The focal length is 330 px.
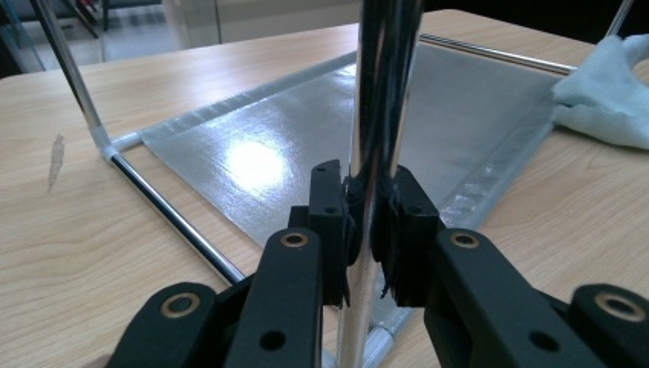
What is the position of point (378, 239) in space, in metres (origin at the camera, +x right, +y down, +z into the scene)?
(0.015, 0.015, 0.091)

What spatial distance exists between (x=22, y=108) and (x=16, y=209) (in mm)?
185

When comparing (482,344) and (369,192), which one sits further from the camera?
(369,192)

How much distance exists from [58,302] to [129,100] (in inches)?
10.04

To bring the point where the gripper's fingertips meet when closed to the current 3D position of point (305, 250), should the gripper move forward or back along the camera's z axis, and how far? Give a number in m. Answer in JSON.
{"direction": "back", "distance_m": 0.043}

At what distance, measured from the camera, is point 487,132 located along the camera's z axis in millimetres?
310

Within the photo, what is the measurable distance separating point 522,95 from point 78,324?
0.44m

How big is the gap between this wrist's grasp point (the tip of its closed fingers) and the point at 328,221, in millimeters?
36

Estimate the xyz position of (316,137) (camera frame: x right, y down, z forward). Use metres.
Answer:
(-0.007, -0.043, 0.304)

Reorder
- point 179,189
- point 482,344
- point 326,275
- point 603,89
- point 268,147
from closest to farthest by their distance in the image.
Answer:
1. point 482,344
2. point 326,275
3. point 179,189
4. point 268,147
5. point 603,89

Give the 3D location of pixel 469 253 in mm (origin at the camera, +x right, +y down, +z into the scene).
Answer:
(30, 15, 70)

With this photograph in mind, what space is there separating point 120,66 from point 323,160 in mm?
351

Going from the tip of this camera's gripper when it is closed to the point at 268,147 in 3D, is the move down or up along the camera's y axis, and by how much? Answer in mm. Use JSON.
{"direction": "up", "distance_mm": 39}

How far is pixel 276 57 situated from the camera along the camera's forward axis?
18.48 inches

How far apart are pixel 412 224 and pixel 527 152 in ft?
0.86

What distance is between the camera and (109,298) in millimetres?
176

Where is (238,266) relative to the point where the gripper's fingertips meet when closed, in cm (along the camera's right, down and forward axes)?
(-6.0, 4.0, 8.0)

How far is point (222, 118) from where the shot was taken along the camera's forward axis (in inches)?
13.00

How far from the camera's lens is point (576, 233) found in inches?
8.39

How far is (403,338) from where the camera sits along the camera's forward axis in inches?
6.35

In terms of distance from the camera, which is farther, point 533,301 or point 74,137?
point 74,137

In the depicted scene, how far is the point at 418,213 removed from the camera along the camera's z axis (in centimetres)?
7.8

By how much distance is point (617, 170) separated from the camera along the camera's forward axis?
264mm

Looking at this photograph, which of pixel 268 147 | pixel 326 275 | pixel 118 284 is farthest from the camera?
pixel 268 147

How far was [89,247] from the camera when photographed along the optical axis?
20.3 centimetres

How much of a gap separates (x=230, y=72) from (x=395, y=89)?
39.6 cm

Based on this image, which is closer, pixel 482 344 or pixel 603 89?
pixel 482 344
